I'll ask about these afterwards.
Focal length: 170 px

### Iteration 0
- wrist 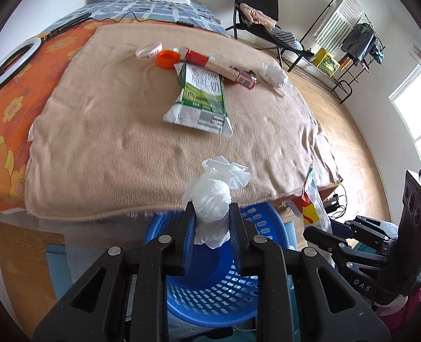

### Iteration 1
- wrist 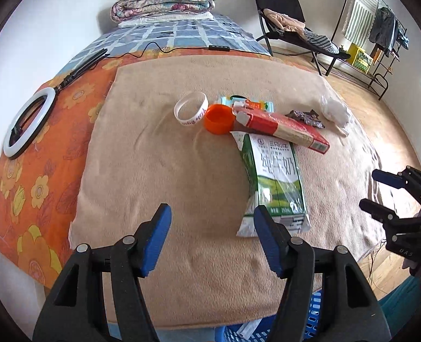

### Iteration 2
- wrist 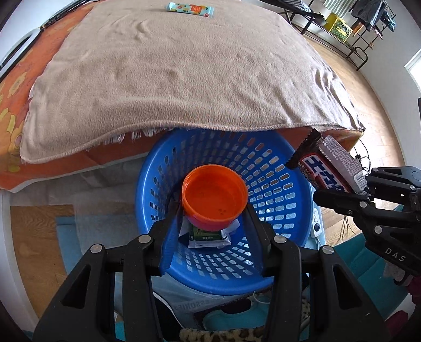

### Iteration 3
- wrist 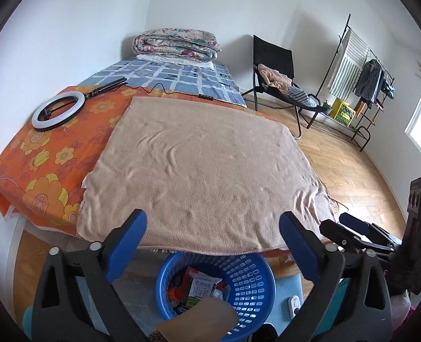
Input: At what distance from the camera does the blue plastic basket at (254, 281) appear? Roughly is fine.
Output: Roughly 337 mm.
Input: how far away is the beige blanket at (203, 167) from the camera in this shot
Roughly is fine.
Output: 386 mm, roughly.
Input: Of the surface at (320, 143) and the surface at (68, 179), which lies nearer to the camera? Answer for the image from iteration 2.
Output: The surface at (320, 143) is the nearer one.
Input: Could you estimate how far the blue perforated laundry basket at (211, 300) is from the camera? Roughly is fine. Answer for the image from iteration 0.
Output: The camera is 265 mm from the blue perforated laundry basket at (211, 300).
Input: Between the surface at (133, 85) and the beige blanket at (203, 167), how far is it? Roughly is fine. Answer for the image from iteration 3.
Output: Around 629 mm.
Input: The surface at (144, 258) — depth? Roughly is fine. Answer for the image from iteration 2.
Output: 65 mm, roughly.
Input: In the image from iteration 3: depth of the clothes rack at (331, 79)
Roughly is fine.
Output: It's roughly 1309 mm from the lens.
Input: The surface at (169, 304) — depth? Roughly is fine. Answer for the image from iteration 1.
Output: The camera is 131 mm from the surface at (169, 304).
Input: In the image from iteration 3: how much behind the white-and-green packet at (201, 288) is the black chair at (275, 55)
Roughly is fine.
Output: That's about 981 mm.
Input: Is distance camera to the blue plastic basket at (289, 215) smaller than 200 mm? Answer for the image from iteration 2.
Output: no
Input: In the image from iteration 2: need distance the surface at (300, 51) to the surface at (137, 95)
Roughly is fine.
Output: About 389 mm.
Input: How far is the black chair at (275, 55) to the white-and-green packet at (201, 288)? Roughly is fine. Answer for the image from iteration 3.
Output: Roughly 1955 mm in a straight line.
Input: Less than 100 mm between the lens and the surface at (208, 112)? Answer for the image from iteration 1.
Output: no
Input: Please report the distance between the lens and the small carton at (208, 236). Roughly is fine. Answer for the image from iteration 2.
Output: Looks like 339 mm.
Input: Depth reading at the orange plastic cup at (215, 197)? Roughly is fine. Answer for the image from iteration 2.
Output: 125 mm from the camera.
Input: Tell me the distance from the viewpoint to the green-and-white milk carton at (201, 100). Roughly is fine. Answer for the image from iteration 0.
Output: 212 mm.
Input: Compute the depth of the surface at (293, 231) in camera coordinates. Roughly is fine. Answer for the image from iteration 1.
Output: Depth: 166 mm.
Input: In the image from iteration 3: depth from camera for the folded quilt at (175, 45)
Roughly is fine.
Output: About 1034 mm.
